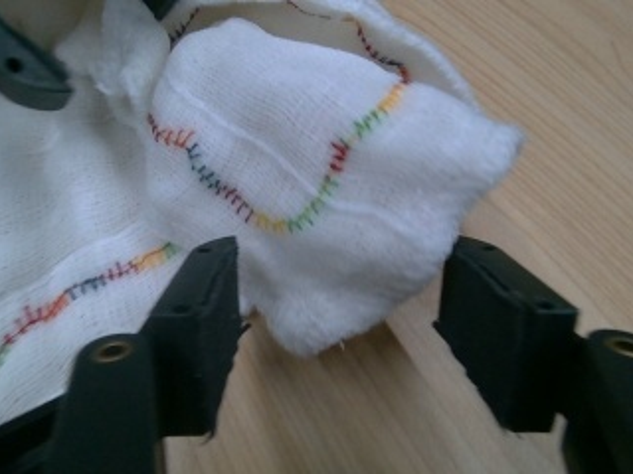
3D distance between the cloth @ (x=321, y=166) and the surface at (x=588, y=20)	7.0 in
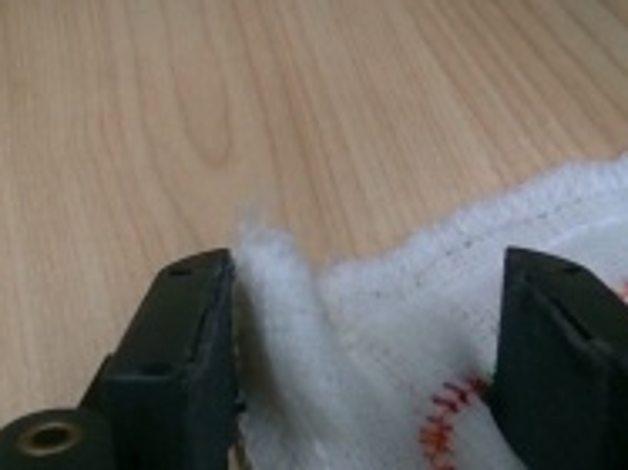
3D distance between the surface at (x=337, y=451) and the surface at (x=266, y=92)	3.0 in
